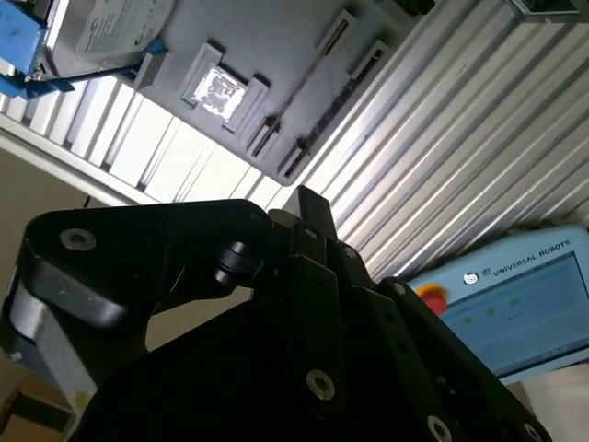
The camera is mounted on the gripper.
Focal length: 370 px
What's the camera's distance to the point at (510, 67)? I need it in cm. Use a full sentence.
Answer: From the lens, the point at (510, 67) is about 32.4 cm away.
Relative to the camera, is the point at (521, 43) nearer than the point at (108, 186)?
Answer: Yes.
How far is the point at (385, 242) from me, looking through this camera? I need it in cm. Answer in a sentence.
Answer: The distance between the camera and the point at (385, 242) comes out to 41.7 cm.
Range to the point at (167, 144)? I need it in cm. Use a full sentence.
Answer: Relative to the camera, the point at (167, 144) sits at a depth of 36.1 cm.
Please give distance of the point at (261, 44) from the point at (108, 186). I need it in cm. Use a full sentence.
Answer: A straight line from the point at (261, 44) to the point at (108, 186) would be 22.0 cm long.
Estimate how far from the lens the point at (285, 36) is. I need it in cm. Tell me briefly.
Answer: The point at (285, 36) sits 30.6 cm from the camera.
